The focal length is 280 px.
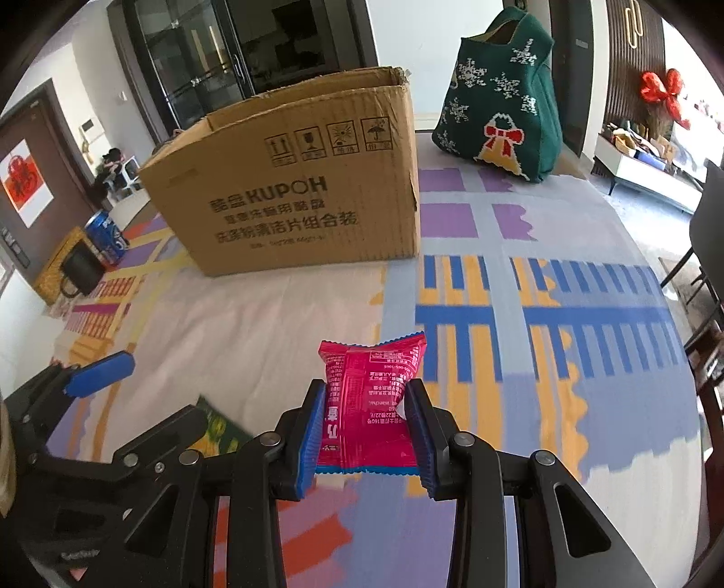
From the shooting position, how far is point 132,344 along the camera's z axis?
24.6 cm

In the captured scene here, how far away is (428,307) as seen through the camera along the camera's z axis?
0.693 ft

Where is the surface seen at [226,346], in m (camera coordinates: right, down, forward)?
(-0.123, 0.030, 0.221)

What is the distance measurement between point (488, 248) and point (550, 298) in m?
0.07

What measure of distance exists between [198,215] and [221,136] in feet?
0.28

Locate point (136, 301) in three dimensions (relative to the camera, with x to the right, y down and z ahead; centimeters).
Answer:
(-32.1, -1.4, 29.2)

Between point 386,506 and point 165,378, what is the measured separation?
22.3 centimetres

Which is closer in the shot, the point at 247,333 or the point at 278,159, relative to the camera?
the point at 278,159

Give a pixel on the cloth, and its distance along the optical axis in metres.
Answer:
[271,317], 0.231 metres

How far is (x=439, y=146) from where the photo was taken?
1.180 ft

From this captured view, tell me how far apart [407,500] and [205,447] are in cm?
14.3

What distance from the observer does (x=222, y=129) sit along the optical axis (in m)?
0.14

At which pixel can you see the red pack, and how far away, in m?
(370, 403), 0.108 m

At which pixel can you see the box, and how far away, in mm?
(294, 199), 191 mm

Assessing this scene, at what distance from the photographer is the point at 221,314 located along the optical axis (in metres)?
0.24

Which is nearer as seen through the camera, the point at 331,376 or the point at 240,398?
the point at 331,376

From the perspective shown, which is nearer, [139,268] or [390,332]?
[390,332]

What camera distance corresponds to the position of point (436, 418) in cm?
8.7

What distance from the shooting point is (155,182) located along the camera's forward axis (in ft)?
0.55

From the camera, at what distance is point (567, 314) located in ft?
0.60
